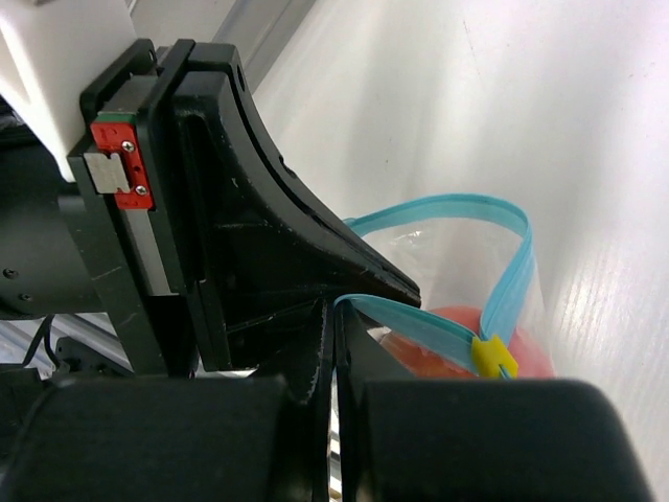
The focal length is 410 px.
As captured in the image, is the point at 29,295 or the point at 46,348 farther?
the point at 46,348

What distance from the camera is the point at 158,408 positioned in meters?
0.033

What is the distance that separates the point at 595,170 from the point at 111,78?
0.870 ft

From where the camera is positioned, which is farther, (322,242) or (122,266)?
(322,242)

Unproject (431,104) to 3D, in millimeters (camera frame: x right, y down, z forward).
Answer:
(68, -111, 299)

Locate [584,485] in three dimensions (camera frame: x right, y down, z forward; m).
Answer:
(0.017, 0.016, 0.029)

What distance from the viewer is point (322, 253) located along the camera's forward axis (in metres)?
0.131

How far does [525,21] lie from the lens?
271 mm

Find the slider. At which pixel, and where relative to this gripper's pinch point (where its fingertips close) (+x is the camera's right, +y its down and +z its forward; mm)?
(491, 357), offset (49, 12, -23)

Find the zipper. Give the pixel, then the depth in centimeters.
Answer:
(418,323), 13.5 centimeters

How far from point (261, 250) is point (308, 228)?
16mm

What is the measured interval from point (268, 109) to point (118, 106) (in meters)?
0.296

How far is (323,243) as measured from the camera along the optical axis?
5.25 inches

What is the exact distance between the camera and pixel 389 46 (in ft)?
1.030

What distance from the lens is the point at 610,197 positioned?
249mm

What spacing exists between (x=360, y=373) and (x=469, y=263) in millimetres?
223

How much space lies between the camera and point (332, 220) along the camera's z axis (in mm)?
151

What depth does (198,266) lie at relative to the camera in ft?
0.386
